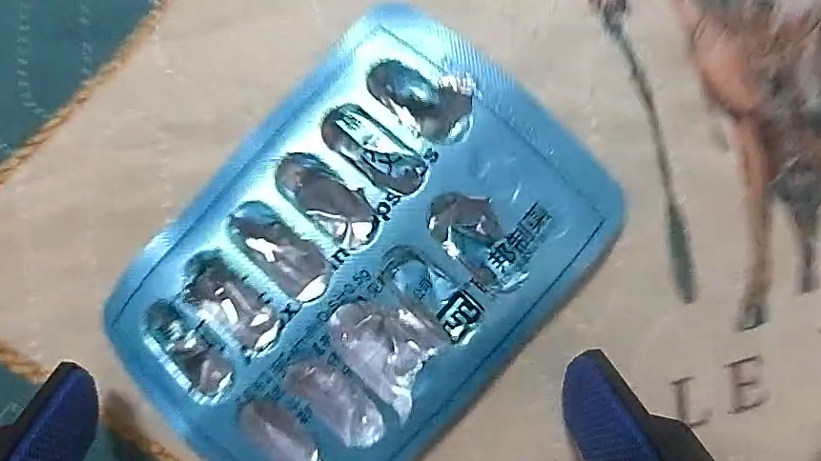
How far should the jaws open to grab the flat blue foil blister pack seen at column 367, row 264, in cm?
6.8 centimeters
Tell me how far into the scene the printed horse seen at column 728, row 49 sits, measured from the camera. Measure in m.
0.119 meters
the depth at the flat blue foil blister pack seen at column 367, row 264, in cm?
10.9 centimeters
